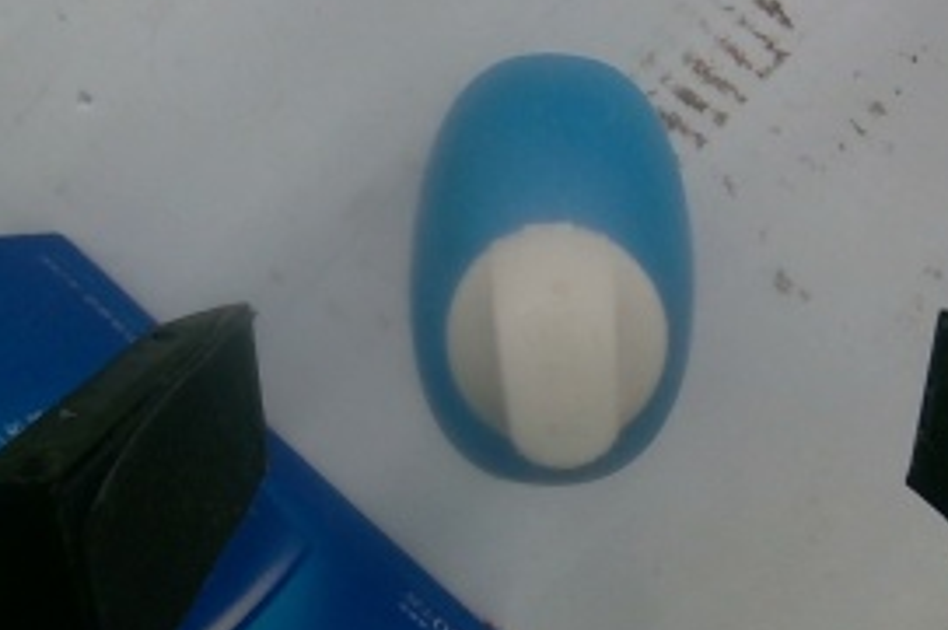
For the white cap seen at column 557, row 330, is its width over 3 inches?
no
